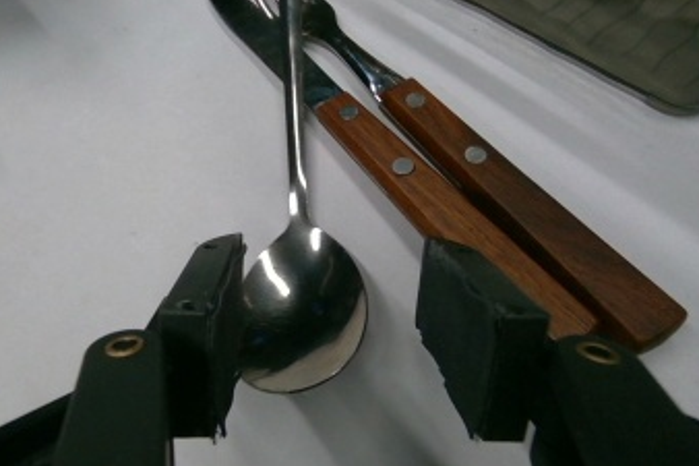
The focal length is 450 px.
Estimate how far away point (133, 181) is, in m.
0.15
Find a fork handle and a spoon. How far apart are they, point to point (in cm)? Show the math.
Fork handle: pixel (642, 315), depth: about 10.0 cm
Spoon: pixel (305, 282), depth: about 9.8 cm
Difference in the image plane: about 7.6 cm
Depth difference = 10.0 - 9.8 = 0.2 cm
Straight-line distance = sqrt(difference in the image plane^2 + depth difference^2) = sqrt(7.6^2 + 0.2^2) = 7.6 cm
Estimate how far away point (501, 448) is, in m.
0.10
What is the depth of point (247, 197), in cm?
14.4
